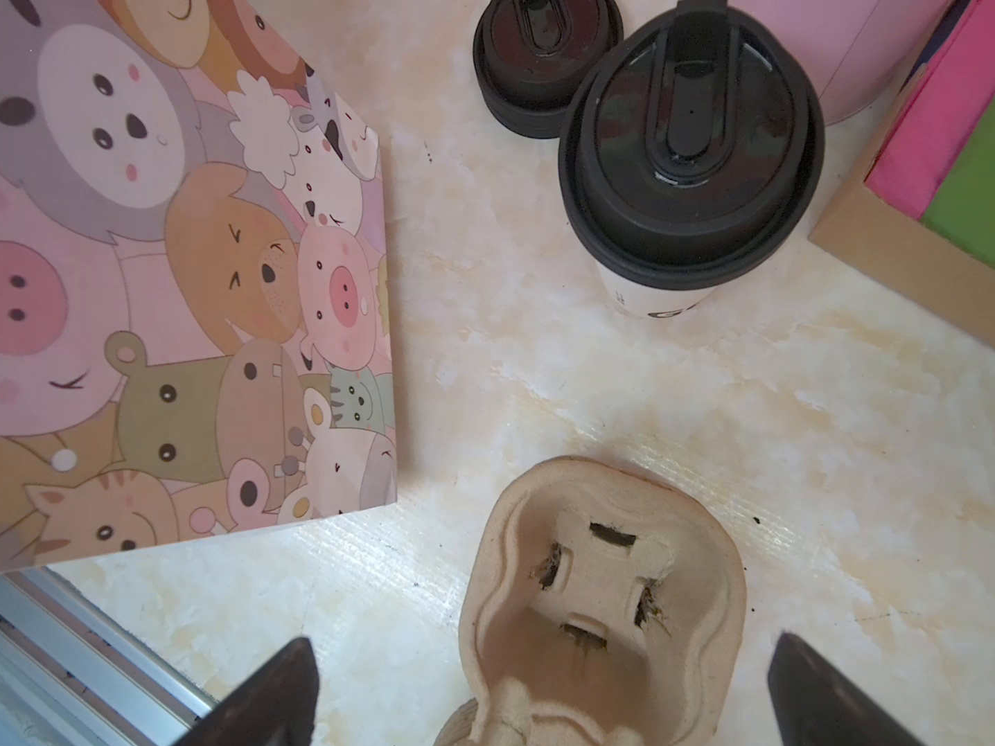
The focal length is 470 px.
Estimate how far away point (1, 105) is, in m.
0.11
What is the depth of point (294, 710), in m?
0.09
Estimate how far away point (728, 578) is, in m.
0.18
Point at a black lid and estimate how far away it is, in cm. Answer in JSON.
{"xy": [694, 131], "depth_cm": 15.1}
